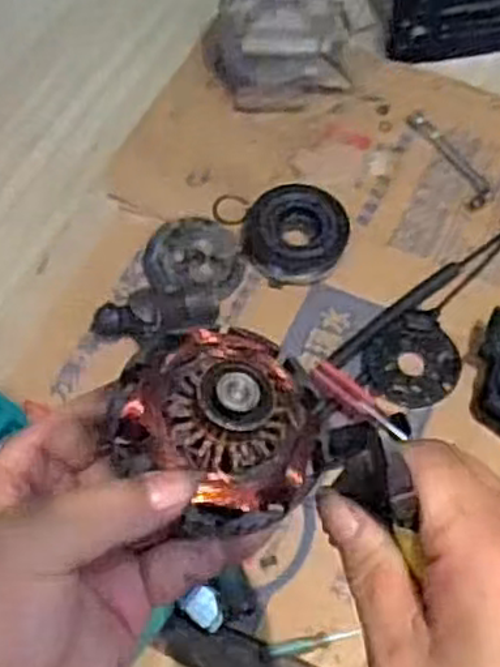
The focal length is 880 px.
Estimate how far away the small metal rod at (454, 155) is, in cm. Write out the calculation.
Opposite edges: (416, 111), (485, 205)
True size: about 13.3 cm
Apparent size = sqrt((485 - 416)^2 + (205 - 111)^2) = 117 px
Distance = focal length * true size / apparent size = 880 * 13.3 / 117 = 100.0 cm
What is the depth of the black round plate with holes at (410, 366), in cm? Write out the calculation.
Opposite edges: (374, 394), (449, 337)
True size: about 9.3 cm
Apparent size = sqrt((449 - 374)^2 + (394 - 337)^2) = 94 px
Distance = focal length * true size / apparent size = 880 * 9.3 / 94 = 87.1 cm
